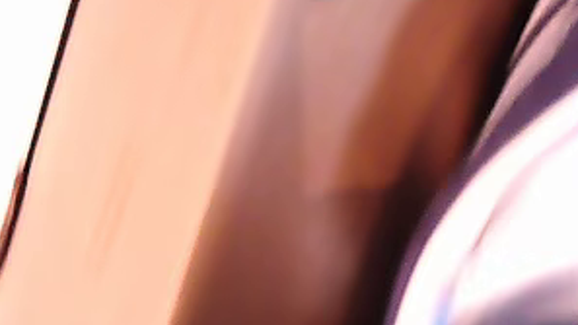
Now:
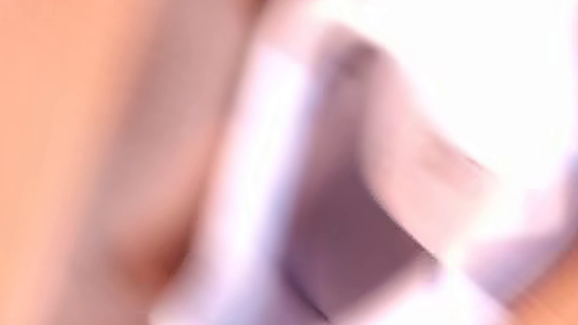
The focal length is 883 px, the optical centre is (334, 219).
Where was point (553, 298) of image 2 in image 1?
out of view
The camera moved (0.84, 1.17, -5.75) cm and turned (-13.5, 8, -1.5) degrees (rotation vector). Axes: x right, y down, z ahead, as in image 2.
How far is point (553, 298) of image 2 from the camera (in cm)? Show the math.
In image 1: out of view, so can't triangulate
Depth by eye: about 25.0 cm
